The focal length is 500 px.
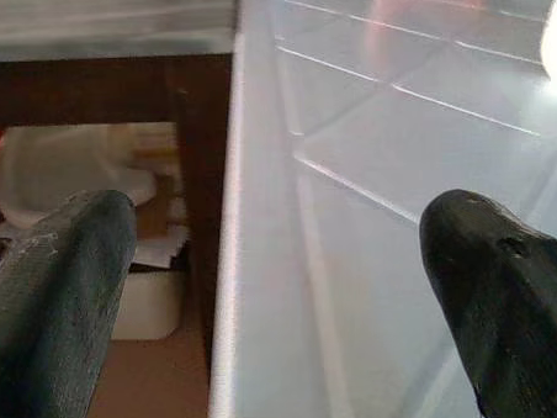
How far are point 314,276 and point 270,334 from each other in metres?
0.030

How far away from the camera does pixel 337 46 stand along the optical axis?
0.377 meters

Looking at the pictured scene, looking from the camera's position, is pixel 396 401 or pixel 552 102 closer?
pixel 396 401

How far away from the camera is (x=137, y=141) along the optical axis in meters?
1.030

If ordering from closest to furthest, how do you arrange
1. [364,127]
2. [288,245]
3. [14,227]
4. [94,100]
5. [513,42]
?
[288,245] → [364,127] → [513,42] → [94,100] → [14,227]

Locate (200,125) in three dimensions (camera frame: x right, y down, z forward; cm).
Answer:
(-7.6, -8.0, 47.4)

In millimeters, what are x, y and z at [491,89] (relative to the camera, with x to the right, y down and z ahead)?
(128, -73, 310)

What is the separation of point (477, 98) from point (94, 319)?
0.912ft

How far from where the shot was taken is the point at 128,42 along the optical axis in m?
0.402

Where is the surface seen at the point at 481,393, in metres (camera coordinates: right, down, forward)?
(0.032, 0.030, 0.084)

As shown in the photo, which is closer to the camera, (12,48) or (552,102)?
(552,102)

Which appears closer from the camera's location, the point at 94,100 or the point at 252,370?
the point at 252,370

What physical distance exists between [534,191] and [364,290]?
10.1cm

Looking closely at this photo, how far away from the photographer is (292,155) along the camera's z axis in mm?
245

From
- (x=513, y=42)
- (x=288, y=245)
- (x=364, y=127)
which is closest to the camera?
(x=288, y=245)

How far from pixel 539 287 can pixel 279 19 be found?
41.0 cm

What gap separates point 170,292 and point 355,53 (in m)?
0.679

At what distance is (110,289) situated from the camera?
8.6cm

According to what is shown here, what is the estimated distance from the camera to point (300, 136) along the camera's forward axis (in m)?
0.262

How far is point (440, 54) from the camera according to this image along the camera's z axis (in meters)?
0.358

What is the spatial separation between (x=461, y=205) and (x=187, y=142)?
16.43 inches

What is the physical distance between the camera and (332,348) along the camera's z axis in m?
0.153

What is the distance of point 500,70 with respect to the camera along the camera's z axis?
0.333 m
